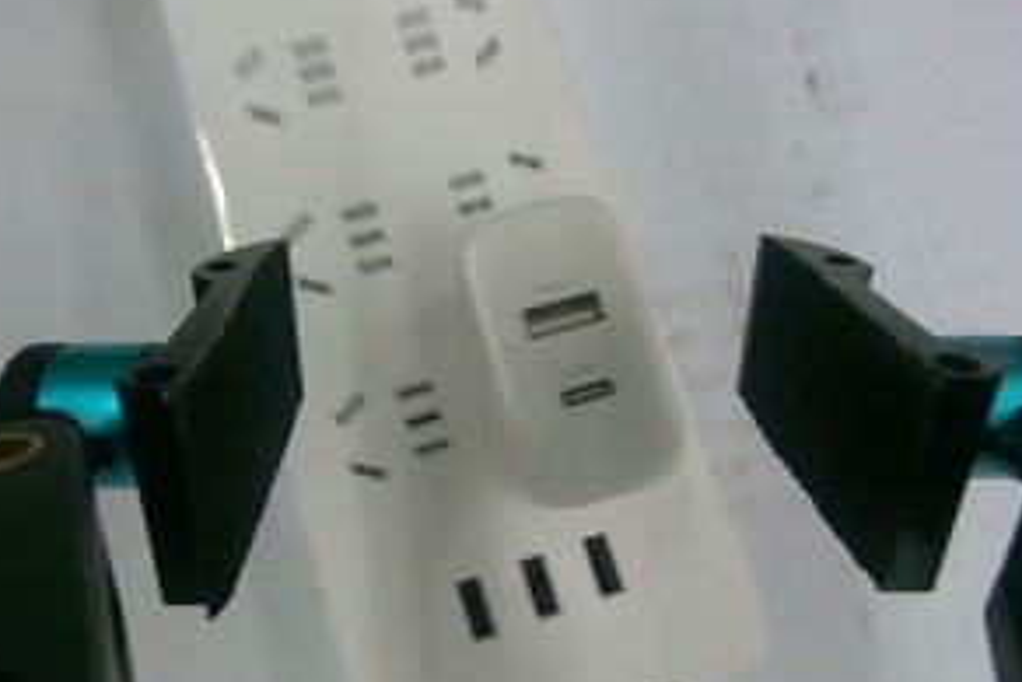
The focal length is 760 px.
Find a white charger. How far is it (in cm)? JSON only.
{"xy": [582, 414], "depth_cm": 16.3}
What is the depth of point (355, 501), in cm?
15.9
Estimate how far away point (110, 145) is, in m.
0.20
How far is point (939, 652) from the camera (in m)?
0.18
